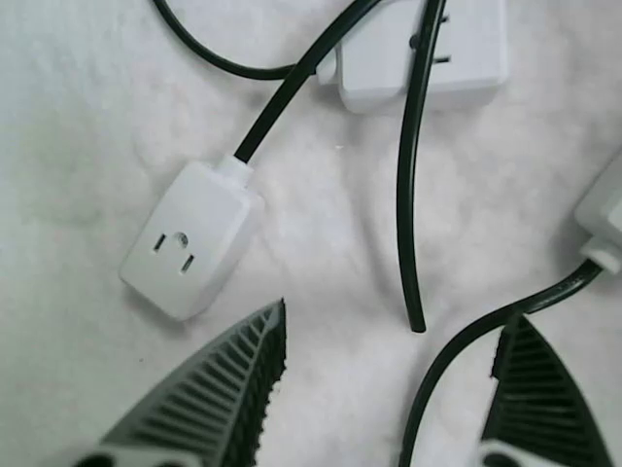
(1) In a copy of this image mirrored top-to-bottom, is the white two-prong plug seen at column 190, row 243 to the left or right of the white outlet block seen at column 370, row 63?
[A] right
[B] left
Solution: B
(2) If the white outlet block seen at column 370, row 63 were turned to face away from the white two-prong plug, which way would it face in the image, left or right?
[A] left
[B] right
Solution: B
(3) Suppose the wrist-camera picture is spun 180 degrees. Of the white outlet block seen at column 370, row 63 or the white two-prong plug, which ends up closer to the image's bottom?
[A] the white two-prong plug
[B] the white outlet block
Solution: B
